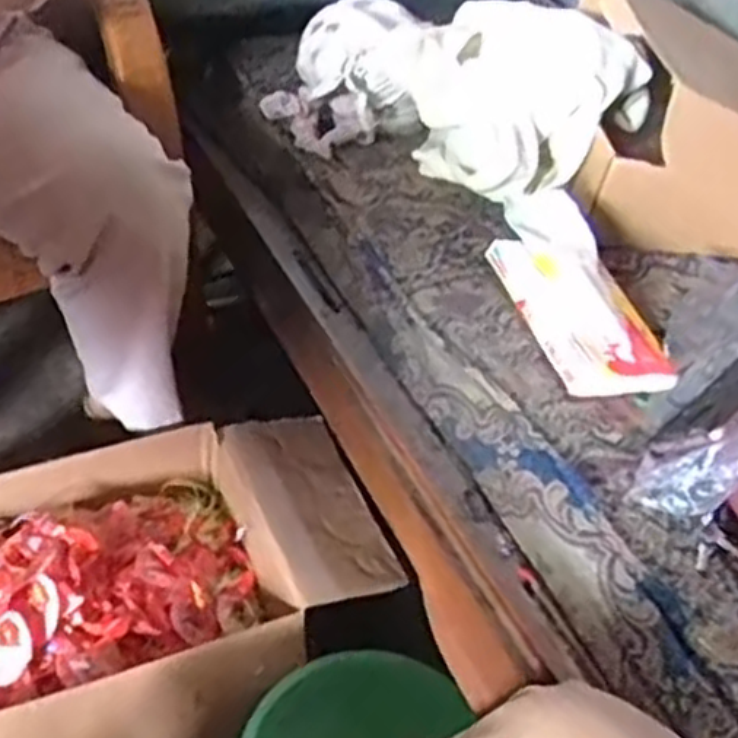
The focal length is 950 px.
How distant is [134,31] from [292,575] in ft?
1.803

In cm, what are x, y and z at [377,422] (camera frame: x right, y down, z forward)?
(0.7, 4.5, 81.7)

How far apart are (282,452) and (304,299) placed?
0.599 feet

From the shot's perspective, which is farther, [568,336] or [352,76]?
[352,76]

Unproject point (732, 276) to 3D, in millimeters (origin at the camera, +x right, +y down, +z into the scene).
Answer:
(334, -85, 885)

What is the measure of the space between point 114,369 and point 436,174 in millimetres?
373

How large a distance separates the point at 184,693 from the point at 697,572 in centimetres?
43.9

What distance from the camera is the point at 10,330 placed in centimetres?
108.9

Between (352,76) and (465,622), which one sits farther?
(352,76)

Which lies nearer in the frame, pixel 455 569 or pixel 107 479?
pixel 455 569

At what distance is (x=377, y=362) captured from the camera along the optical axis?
843 millimetres

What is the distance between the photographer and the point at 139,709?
31.87 inches

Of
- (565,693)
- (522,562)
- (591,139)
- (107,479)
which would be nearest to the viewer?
(565,693)

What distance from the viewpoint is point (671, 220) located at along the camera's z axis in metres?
0.890

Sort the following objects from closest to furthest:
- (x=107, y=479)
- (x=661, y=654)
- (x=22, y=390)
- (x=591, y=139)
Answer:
(x=661, y=654)
(x=591, y=139)
(x=107, y=479)
(x=22, y=390)

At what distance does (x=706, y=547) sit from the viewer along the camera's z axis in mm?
688

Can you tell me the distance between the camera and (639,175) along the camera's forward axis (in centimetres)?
85.2

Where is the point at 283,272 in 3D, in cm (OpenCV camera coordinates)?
(-8.3, -9.4, 91.7)

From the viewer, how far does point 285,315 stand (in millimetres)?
919

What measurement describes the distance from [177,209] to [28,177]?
5.13 inches

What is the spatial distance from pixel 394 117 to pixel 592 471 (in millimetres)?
432

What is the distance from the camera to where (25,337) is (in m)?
1.096

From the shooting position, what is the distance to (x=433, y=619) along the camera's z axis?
0.789 metres
